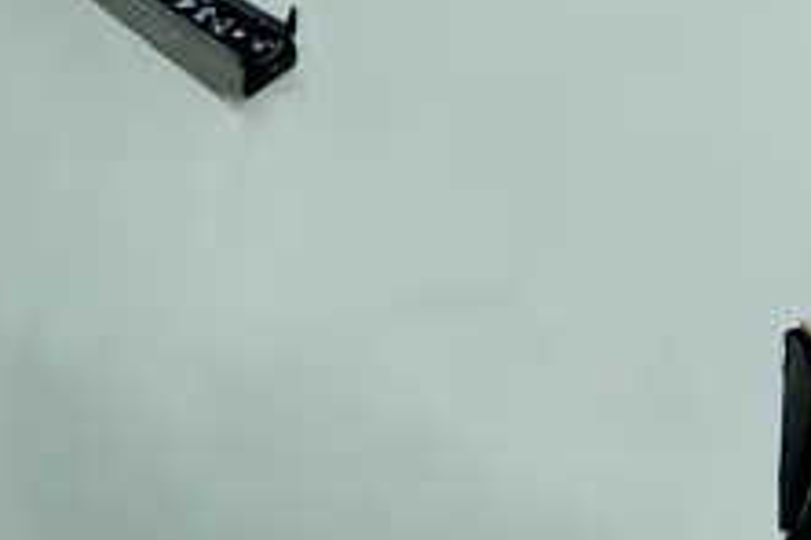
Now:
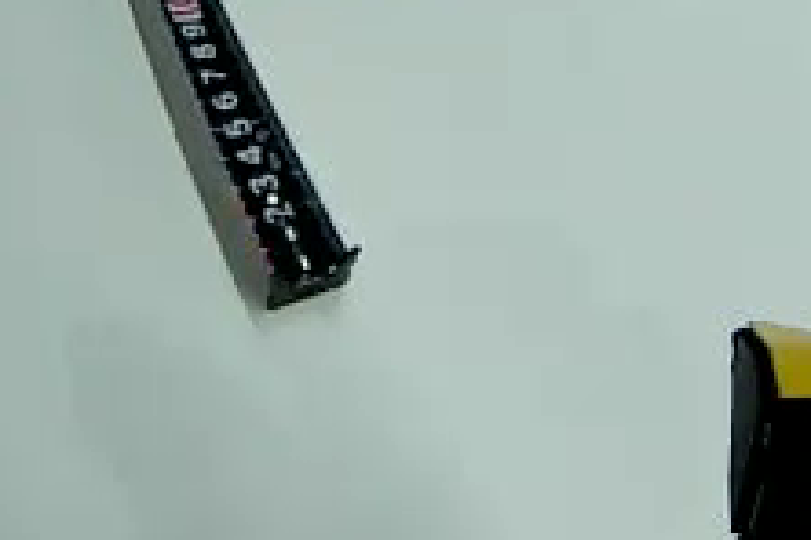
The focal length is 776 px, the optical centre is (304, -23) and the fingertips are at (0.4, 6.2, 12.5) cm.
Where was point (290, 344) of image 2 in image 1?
[271, 116]
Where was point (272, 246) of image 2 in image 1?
[233, 45]
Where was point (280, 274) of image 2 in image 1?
[247, 63]
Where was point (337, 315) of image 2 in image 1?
[298, 88]
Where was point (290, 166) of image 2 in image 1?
out of view
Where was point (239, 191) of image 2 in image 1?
[191, 28]
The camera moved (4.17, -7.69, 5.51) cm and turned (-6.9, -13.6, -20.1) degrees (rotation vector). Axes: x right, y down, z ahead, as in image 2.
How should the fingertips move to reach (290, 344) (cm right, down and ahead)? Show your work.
Same point in image 1: (271, 116)
Lens distortion: too large to triangulate
Depth by eye ≈ 19.0 cm
Right of the camera ≈ -0.4 cm
Down from the camera ≈ 9.8 cm
Offset = (right, down, depth) − fingertips = (-0.4, 9.8, 19.0) − (0.4, 6.2, 12.5) = (-0.8, 3.6, 6.5) cm
Would the fingertips close on that exact spot? no
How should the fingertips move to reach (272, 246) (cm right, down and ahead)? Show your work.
Same point in image 1: (233, 45)
Lens distortion: small
With the camera's turn undone = (233, 45) rotated by (6.9, 13.6, 20.1) degrees = (412, -43)
Parallax in y = -43 − 246 = -289 px
Pixels from centre = -43 − (-23) = -20 px
Depth = (focal length × move down − pixels from centre × move ahead) / parallax = (776 × (-7.69) − (-20) × 5.51) / (-289) = (-5967.44 − (-110.2)) / (-289) = -5857.24 / (-289) = 20.3 cm
Right of the camera ≈ -0.9 cm
Down from the camera ≈ 7.4 cm
Offset = (right, down, depth) − fingertips = (-0.9, 7.4, 20.3) − (0.4, 6.2, 12.5) = (-1.3, 1.2, 7.8) cm
Would the fingertips close on that exact spot? no
